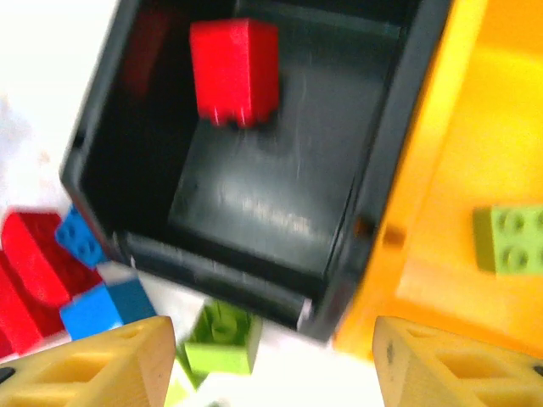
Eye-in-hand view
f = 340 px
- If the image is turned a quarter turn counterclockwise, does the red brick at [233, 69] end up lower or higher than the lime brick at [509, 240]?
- Lower
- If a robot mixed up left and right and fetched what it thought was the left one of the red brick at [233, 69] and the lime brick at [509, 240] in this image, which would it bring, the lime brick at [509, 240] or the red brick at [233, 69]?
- The lime brick
